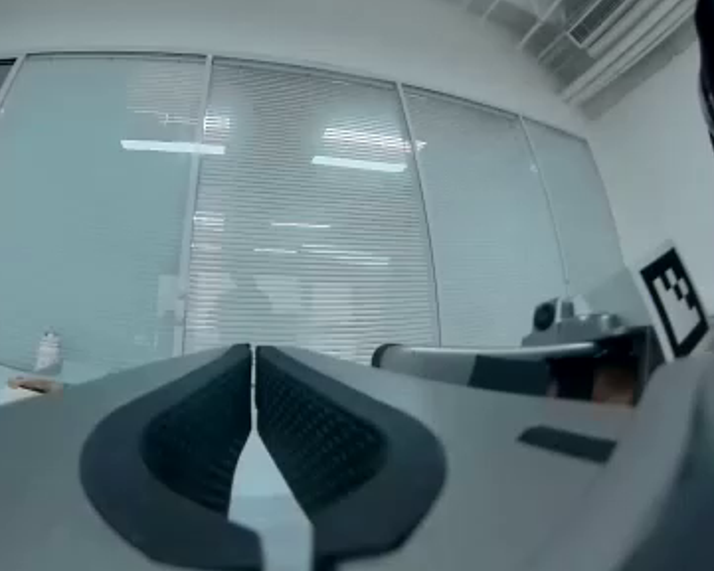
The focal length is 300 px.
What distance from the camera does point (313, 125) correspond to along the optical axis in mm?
1293

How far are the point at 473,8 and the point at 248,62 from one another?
2.260 metres

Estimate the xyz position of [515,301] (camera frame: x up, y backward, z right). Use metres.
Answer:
(-0.111, -1.693, 0.858)

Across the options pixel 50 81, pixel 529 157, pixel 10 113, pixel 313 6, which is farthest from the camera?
pixel 529 157

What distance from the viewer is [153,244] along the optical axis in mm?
951

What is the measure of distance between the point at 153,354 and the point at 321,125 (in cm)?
125.9

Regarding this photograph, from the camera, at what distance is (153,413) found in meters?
0.061

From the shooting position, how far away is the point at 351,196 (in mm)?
1333

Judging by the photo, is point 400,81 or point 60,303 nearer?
point 60,303

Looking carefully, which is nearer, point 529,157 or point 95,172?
point 95,172

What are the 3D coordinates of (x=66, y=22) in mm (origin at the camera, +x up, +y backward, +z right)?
(1416, -685, -1528)

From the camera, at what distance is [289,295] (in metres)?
1.170

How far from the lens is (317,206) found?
1257 mm

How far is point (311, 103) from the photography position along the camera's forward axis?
1.305m

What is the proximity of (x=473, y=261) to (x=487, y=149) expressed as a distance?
767 mm

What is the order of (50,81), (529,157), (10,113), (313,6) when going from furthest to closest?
(529,157) → (313,6) → (50,81) → (10,113)

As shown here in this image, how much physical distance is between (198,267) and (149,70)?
1055 millimetres

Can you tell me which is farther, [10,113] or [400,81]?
[400,81]

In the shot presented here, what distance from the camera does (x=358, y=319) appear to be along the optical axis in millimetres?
1287

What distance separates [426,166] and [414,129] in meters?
0.232

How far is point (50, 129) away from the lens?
2.388 ft

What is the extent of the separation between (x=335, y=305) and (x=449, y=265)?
0.620 metres

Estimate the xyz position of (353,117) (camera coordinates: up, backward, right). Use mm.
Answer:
(843, -1395, 22)
